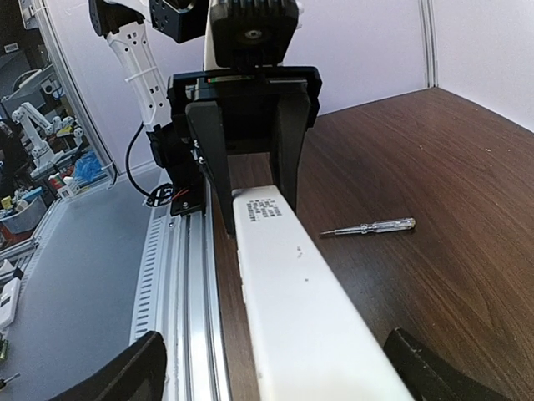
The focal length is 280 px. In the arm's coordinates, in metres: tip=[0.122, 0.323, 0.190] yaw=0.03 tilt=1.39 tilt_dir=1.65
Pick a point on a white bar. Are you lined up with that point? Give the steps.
White bar: at (318, 352)
Where the gripper would land if lowered vertically: (275, 350)
Gap right in the image ≈ 0.018 m
Gap up in the image ≈ -0.019 m
Image right, in the arm's axes = (cos(yaw), sin(yaw)) = (cos(0.03), sin(0.03)) = (1.000, 0.030)
Image up, in the arm's axes = (-sin(yaw), cos(yaw)) = (-0.030, 1.000)
Move = gap right * image right + gap up * image up = 0.018 * (1.000, 0.030) + (-0.019) * (-0.030, 1.000) = (0.019, -0.018) m
Goal = tip + move = (0.122, 0.323) + (0.019, -0.018) = (0.141, 0.305) m
Distance to move = sqrt(0.019^2 + (-0.018)^2) = 0.026 m
Lined up (within 0.02 m)? 0.026 >= 0.02, so no
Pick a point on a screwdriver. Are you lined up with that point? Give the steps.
Screwdriver: at (403, 225)
Where the gripper would land if lowered vertically: (275, 350)
Gap right in the image ≈ 0.133 m
Gap up in the image ≈ 0.218 m
Image right, in the arm's axes = (cos(yaw), sin(yaw)) = (cos(0.03), sin(0.03)) = (1.000, 0.030)
Image up, in the arm's axes = (-sin(yaw), cos(yaw)) = (-0.030, 1.000)
Move = gap right * image right + gap up * image up = 0.133 * (1.000, 0.030) + 0.218 * (-0.030, 1.000) = (0.126, 0.222) m
Goal = tip + move = (0.122, 0.323) + (0.126, 0.222) = (0.248, 0.545) m
Distance to move = sqrt(0.126^2 + 0.222^2) = 0.255 m
Lined up (within 0.02 m)? 0.255 >= 0.02, so no
